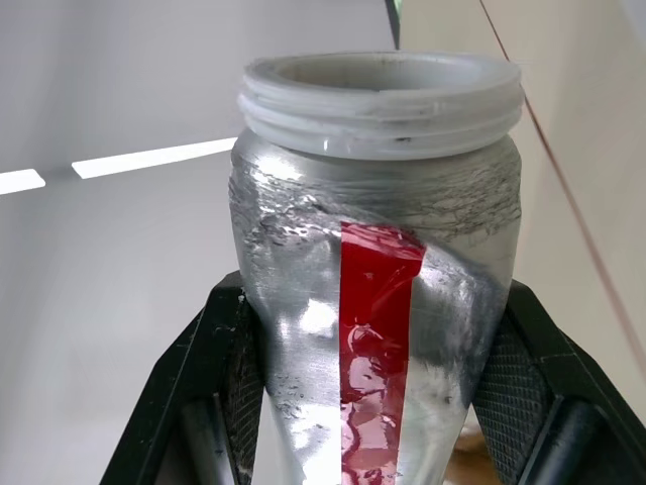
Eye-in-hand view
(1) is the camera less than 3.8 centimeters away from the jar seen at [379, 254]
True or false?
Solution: false
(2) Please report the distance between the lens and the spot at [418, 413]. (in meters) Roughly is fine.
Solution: approx. 0.07 meters
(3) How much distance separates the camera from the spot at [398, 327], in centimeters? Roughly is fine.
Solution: approx. 6 centimeters
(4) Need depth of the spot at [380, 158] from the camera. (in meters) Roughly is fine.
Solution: approx. 0.05 meters
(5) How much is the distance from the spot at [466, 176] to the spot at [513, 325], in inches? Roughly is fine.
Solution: approx. 1 inch
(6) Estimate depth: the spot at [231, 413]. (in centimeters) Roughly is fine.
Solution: approx. 6 centimeters
